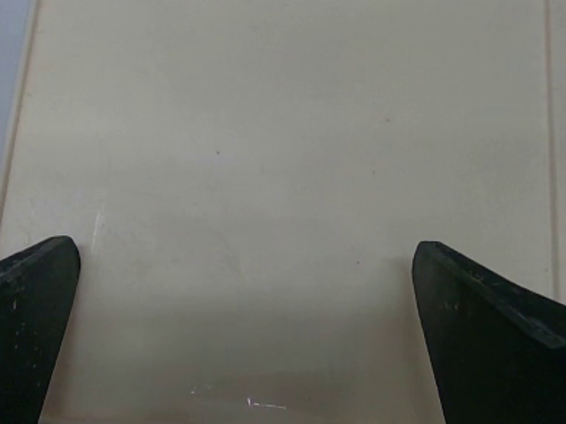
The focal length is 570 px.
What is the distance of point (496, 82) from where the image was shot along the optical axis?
17.6cm

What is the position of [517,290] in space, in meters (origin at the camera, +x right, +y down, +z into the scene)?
(0.044, 0.015, 0.109)

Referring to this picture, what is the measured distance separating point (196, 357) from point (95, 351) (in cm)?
2.6

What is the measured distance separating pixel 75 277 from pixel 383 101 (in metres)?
0.100

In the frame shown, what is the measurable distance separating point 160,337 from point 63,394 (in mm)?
27

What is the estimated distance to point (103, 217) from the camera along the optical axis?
153 mm

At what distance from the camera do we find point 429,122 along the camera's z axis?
0.171m

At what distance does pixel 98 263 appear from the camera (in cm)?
15.1

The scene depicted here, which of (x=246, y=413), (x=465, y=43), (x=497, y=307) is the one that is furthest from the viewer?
(x=465, y=43)

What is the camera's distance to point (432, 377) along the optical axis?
6.20 inches

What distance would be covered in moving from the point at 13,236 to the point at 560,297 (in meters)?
0.152

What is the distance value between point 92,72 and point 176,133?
3.0 cm

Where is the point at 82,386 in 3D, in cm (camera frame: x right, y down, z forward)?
(-5.1, 4.4, 14.5)

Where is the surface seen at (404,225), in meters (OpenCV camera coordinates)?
(0.034, 0.004, 0.164)

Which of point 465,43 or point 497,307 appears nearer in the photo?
point 497,307

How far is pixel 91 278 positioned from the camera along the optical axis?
0.150 metres

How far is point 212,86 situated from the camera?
16.5 centimetres

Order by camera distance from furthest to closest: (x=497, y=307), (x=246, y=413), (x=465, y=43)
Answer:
(x=465, y=43) > (x=246, y=413) > (x=497, y=307)

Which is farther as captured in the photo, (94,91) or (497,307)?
(94,91)

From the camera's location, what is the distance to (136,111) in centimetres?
16.0

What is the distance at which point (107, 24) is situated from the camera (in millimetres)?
164

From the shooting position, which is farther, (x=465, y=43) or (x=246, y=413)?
(x=465, y=43)

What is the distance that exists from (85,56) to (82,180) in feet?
0.122
